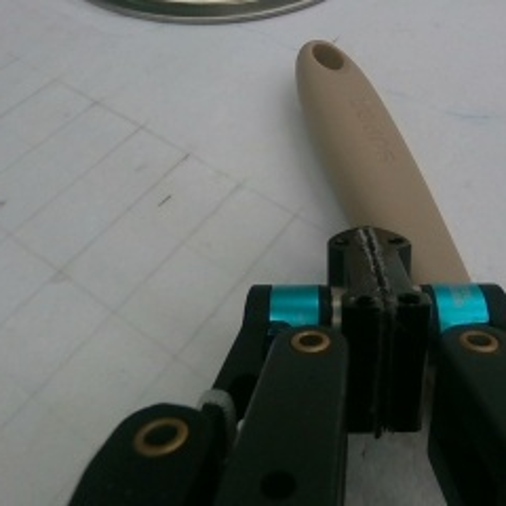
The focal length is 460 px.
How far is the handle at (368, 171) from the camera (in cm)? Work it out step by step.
True size ≈ 1.9 cm
Endpoints: (337, 187), (410, 150)
Apparent size = √((410 - 337)² + (187 - 150)²) = 82 px
Depth = focal length × true size / apparent size = 460 × 1.9 / 82 = 10.7 cm
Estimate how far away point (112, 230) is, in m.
0.121
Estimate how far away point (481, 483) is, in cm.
6.2
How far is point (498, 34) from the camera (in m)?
0.171
